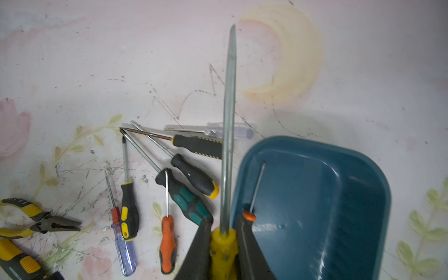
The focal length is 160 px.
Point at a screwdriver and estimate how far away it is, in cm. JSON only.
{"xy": [201, 181], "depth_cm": 23.3}
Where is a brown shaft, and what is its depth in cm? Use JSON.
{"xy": [129, 129], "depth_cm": 26.6}
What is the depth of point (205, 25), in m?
0.267
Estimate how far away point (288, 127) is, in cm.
24.7
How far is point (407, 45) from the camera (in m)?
0.232
